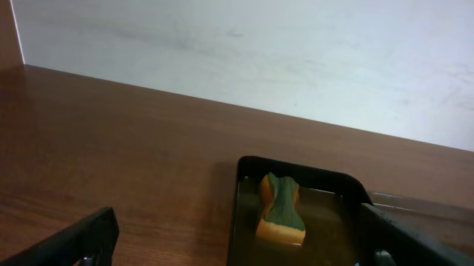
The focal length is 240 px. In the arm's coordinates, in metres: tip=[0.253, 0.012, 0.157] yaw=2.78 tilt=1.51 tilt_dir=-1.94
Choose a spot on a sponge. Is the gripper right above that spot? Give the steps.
Sponge: at (280, 228)
Going straight down, the gripper lands: below the image
Offset right in the image ~ 0.080 m
Offset up in the image ~ 0.127 m
Image right, in the arm's axes = (cos(yaw), sin(yaw)) = (cos(2.78), sin(2.78)) = (-0.935, 0.354)
Image up, in the arm's axes = (-sin(yaw), cos(yaw)) = (-0.354, -0.935)
Move = offset right * image right + offset up * image up = 0.080 * (-0.935, 0.354) + 0.127 * (-0.354, -0.935) = (-0.120, -0.090) m
New position = tip + move = (0.253, 0.012) + (-0.120, -0.090) = (0.133, -0.078) m
Length of the move = sqrt((-0.120)**2 + (-0.090)**2) = 0.150 m
Lined up (within 0.02 m)? 0.150 >= 0.02, so no
